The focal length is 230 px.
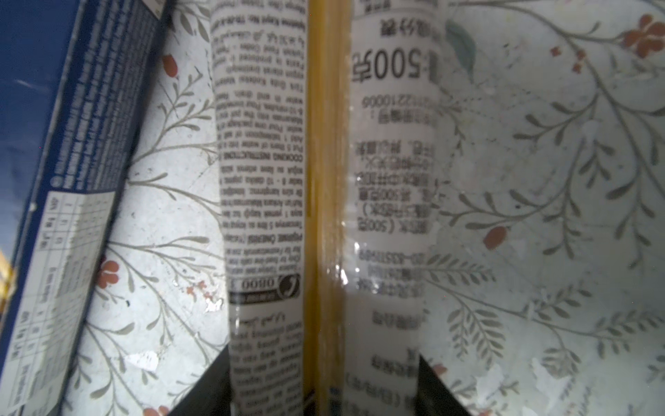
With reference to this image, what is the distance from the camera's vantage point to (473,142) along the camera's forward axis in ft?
0.322

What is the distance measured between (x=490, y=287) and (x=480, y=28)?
102mm

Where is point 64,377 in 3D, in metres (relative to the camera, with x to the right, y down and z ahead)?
(-0.118, 0.075, 0.107)

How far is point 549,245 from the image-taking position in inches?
3.91

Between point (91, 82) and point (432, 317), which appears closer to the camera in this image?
point (91, 82)

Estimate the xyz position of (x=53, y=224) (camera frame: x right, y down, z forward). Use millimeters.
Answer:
(-93, 7, 81)

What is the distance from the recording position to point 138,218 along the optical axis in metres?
0.107

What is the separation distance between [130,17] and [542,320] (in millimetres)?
197

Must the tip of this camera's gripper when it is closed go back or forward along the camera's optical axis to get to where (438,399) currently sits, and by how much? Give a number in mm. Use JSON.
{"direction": "back", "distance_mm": 35}

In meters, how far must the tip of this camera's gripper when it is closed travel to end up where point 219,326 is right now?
0.048

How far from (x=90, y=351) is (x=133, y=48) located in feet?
0.427

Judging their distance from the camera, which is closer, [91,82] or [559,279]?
[91,82]

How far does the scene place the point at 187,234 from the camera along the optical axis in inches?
4.18

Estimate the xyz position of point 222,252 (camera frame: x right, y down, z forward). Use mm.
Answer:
(-45, 21, 106)

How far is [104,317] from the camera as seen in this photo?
4.35 inches

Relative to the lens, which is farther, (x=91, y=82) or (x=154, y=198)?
(x=154, y=198)

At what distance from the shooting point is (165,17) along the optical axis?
0.319 feet

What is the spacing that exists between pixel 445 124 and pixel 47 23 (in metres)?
0.139

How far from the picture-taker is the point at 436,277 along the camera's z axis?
10.3cm

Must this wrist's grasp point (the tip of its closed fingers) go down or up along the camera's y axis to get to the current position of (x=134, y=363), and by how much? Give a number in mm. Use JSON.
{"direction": "down", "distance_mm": 22}

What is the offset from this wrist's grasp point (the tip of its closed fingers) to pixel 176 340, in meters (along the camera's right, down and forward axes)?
(-0.067, 0.010, 0.015)

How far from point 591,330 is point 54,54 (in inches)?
8.72

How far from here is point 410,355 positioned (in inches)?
2.39

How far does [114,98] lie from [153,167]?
29mm

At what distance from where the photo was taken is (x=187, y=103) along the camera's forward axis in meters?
0.102
